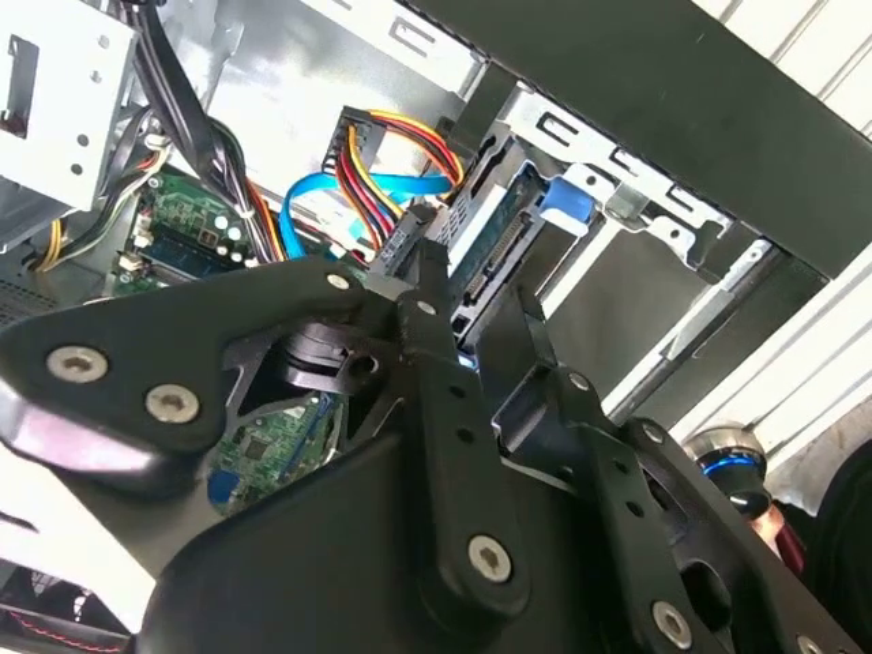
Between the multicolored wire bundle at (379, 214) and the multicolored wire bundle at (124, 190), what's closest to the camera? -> I'd say the multicolored wire bundle at (379, 214).
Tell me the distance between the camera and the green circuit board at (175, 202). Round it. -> About 32 centimetres from the camera.
